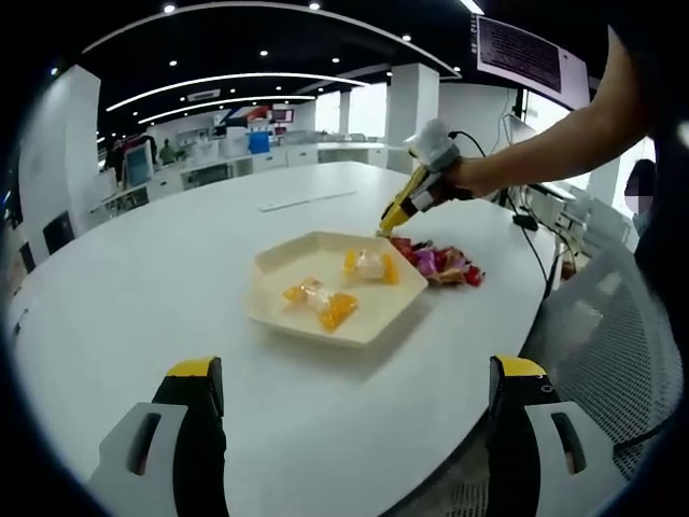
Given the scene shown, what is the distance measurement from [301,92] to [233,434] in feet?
25.280

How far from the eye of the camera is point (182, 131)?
4.572 m

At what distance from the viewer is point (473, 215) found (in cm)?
58.2

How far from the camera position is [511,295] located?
0.288 metres

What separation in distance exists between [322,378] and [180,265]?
0.324m

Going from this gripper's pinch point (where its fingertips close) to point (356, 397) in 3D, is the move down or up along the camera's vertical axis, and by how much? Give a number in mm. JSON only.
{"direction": "down", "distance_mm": 64}

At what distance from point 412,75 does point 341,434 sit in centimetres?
495.7

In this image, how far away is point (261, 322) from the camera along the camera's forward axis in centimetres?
19.8

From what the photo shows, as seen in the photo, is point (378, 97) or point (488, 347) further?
point (378, 97)

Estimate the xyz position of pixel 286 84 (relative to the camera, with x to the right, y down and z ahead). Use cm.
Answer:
(-195.0, -516.8, 492.5)

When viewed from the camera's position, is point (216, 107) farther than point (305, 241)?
Yes

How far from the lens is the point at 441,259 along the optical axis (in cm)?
34.1

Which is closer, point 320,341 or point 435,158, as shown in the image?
point 320,341

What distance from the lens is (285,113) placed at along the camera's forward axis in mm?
4468

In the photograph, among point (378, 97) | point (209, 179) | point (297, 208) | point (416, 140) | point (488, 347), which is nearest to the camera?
point (488, 347)

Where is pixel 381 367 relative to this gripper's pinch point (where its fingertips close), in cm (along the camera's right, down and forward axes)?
(2.8, 4.8, 7.2)

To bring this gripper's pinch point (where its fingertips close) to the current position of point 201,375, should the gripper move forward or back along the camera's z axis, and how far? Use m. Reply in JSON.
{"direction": "back", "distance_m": 0.058}

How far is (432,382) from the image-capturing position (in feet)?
0.591

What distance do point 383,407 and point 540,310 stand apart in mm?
286

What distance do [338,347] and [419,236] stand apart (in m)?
0.300

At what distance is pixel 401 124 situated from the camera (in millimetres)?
3886

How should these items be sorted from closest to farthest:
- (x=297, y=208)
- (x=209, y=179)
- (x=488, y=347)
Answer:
1. (x=488, y=347)
2. (x=297, y=208)
3. (x=209, y=179)

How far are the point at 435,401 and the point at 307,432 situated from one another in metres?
0.111

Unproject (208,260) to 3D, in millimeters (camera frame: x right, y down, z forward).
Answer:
(-252, -4, 337)

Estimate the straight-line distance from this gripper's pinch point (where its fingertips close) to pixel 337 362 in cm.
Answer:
8.8

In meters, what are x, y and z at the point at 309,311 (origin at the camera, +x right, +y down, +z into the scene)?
(-0.049, 0.055, 0.247)

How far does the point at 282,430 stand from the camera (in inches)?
5.38
